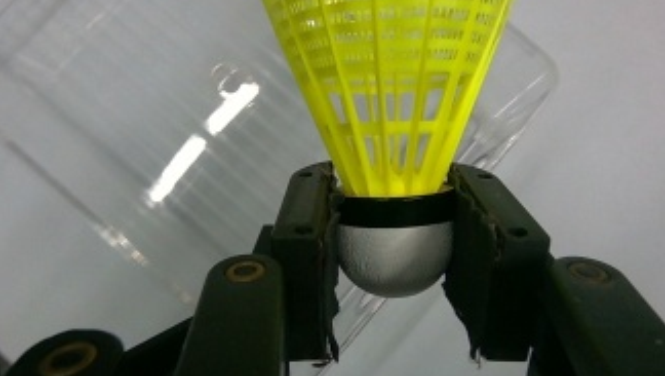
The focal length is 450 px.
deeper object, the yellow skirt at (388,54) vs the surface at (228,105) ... The surface at (228,105)
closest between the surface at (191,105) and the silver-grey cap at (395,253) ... The silver-grey cap at (395,253)
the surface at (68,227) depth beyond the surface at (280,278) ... 168 mm
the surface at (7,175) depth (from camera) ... 242 mm
